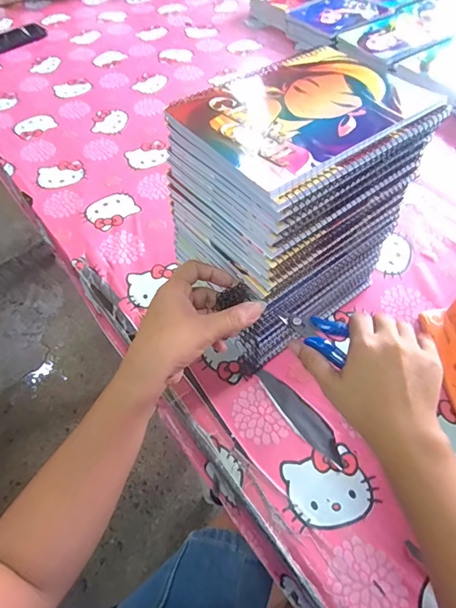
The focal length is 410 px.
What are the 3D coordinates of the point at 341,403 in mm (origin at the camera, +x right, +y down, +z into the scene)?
(91, 79, 319)

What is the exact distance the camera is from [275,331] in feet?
1.415

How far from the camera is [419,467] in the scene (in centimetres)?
27.9

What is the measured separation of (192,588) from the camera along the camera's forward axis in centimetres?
43.9

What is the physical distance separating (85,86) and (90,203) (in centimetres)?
39.5

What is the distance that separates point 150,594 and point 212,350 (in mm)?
288

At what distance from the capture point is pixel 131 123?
80.6cm

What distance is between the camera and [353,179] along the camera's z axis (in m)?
0.334

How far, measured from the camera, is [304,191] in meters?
0.301

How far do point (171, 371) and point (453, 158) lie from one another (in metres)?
0.622

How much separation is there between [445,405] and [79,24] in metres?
1.254

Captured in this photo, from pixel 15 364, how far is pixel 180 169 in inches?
54.01

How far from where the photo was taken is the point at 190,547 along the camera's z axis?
486mm

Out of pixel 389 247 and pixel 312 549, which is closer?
pixel 312 549

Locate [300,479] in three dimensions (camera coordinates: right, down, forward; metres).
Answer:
(0.071, 0.172, 0.390)

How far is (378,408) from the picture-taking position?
0.991ft

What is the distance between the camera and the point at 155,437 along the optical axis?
128.3 cm

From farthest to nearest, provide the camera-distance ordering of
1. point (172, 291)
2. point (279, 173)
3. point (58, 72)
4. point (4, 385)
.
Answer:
point (4, 385), point (58, 72), point (172, 291), point (279, 173)

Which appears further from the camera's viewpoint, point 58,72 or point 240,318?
point 58,72

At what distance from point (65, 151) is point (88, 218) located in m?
0.193

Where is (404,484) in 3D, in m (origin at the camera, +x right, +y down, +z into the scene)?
(0.126, 0.129, 0.283)

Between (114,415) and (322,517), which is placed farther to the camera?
(322,517)

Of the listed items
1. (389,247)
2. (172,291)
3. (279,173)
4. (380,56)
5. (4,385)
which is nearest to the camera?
(279,173)
